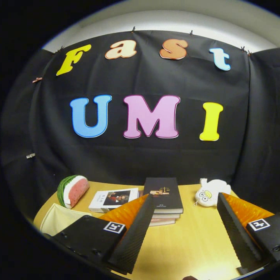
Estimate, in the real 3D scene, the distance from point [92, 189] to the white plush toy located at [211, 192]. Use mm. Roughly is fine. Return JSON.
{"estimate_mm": 704}
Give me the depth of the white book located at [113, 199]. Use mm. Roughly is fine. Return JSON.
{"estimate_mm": 554}
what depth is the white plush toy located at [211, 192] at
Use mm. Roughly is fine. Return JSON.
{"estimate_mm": 460}
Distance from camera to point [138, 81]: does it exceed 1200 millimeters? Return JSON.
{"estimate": false}
